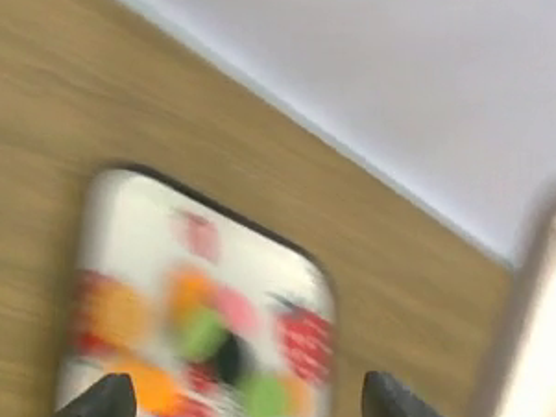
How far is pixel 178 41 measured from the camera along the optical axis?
689 mm

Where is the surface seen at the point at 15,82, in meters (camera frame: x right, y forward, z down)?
(-0.193, 0.540, -0.092)

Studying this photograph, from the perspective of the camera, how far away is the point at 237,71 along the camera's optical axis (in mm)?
741

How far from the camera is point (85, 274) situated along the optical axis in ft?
1.688

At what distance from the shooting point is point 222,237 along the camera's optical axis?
0.635 meters

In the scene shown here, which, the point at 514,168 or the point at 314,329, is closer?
the point at 314,329

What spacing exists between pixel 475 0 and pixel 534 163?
0.274 meters

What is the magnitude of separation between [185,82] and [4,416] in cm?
35.3

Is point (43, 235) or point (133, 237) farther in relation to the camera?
point (133, 237)

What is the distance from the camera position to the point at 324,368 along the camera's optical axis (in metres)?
0.672

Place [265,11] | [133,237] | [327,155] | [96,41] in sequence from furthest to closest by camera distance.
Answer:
[327,155], [265,11], [96,41], [133,237]

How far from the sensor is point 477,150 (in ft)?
2.846

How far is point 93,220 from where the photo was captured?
21.10 inches

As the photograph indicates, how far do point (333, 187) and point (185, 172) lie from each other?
0.212 meters

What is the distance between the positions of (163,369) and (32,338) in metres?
0.102

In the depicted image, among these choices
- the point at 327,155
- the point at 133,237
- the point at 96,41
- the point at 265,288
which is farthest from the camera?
the point at 327,155

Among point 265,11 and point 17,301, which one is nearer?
point 17,301

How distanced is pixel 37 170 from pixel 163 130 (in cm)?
13.8

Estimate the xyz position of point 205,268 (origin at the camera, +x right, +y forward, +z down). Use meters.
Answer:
(-0.061, 0.607, 0.051)

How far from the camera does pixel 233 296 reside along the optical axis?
61.0 centimetres

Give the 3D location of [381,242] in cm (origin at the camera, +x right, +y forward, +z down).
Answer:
(11.8, 83.3, 4.0)

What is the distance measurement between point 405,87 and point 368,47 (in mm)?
72

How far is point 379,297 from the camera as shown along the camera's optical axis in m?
0.795
